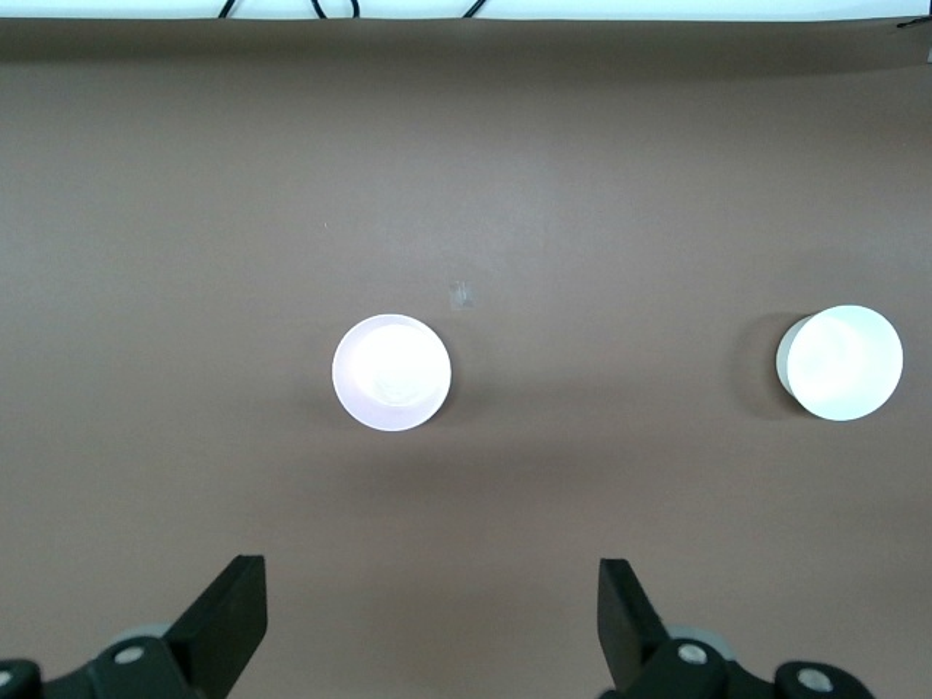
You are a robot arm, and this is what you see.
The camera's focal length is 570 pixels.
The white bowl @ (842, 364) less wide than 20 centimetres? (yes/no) yes
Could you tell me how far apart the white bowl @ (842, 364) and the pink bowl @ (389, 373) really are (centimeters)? ~48.4 centimetres
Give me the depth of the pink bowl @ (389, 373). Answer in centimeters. That's 60.7 centimetres.
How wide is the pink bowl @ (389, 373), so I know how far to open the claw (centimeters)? 12.4 centimetres, roughly.
